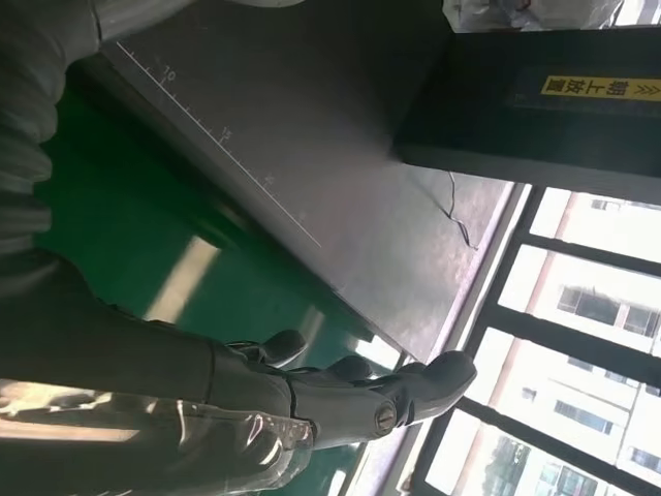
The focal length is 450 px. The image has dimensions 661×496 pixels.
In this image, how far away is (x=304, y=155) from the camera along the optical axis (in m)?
0.34

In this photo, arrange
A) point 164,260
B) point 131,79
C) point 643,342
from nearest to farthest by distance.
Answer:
1. point 131,79
2. point 164,260
3. point 643,342

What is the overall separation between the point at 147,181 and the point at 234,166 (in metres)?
0.08

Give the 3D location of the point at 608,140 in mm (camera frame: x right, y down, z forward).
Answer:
(208, -81, 320)

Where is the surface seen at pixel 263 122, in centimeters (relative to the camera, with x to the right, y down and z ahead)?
(-4.4, -8.4, 30.2)

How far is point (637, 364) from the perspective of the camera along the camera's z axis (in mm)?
2422

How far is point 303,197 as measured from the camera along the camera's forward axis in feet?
1.14

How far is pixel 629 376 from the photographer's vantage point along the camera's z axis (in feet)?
7.93

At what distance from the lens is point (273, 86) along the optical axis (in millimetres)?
301

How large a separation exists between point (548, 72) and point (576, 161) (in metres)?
0.10

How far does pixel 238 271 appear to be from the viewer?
1.366ft

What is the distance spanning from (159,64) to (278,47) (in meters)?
0.09

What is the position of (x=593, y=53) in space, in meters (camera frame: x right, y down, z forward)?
(0.220, -0.163, 0.359)

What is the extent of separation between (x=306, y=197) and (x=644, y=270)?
3.09m

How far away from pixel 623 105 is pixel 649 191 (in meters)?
0.07

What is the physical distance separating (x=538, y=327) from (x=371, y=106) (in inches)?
109.37

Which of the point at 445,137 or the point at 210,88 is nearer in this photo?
the point at 210,88

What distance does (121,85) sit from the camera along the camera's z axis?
23.2cm

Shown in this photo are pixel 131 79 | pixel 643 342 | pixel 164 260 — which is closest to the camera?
pixel 131 79

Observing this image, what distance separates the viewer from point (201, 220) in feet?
1.22

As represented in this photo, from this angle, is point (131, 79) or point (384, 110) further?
point (384, 110)

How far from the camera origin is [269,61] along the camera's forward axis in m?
0.29
